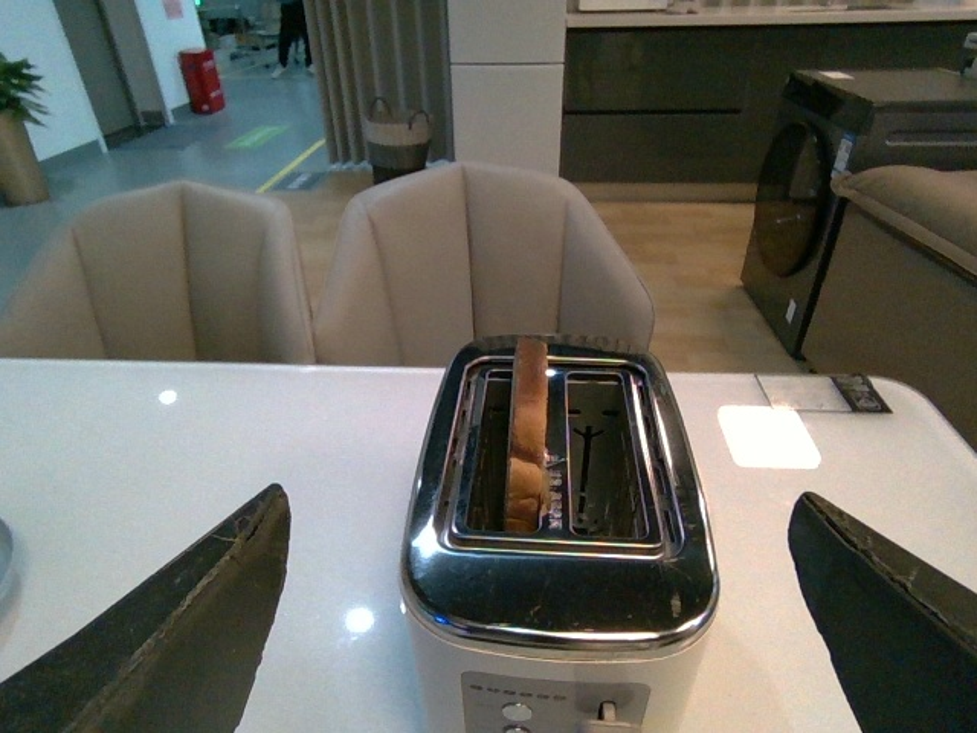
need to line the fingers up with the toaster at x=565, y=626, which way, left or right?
Right.
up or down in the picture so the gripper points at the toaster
Needs to go down.
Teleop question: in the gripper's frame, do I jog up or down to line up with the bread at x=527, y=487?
Move the gripper down.
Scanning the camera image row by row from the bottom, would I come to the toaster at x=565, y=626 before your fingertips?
Yes.
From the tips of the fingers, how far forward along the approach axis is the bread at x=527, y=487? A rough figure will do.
169 millimetres from the fingertips.
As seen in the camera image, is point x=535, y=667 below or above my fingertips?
Point x=535, y=667 appears below the fingertips in the camera image.
